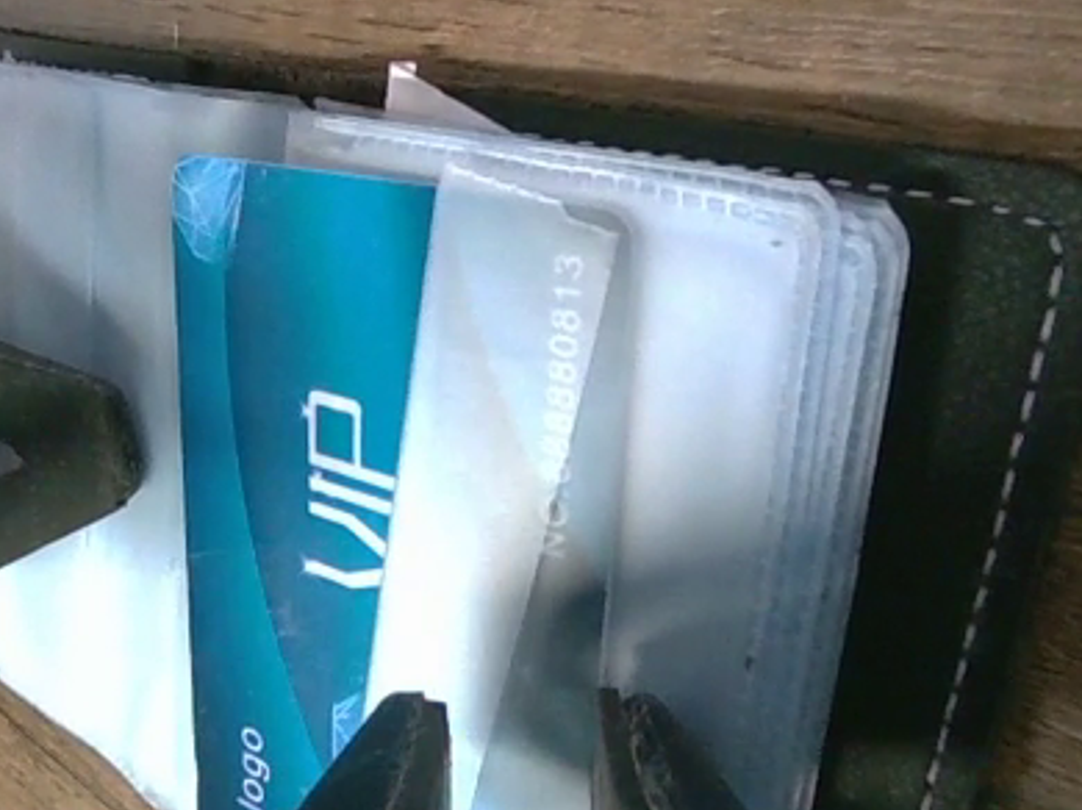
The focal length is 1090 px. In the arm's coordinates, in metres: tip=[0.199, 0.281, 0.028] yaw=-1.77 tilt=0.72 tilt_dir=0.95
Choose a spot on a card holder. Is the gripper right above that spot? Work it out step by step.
Card holder: at (1014, 237)
Where the gripper would land: (549, 743)
Offset right in the picture ≈ 0.034 m
Offset up in the picture ≈ 0.046 m
Picture right, in the arm's axes = (cos(yaw), sin(yaw)) = (cos(-1.77), sin(-1.77)) = (-0.198, -0.980)
Picture up, in the arm's axes = (-sin(yaw), cos(yaw)) = (0.980, -0.198)
Move = offset right × picture right + offset up × picture up = 0.034 × (-0.198, -0.980) + 0.046 × (0.980, -0.198) = (0.038, -0.042) m
New position = tip + move = (0.199, 0.281) + (0.038, -0.042) = (0.237, 0.239) m
Length of the move = √(0.038² + (-0.042)²) = 0.057 m
Lined up (within 0.02 m)? 0.057 ≥ 0.02, so no
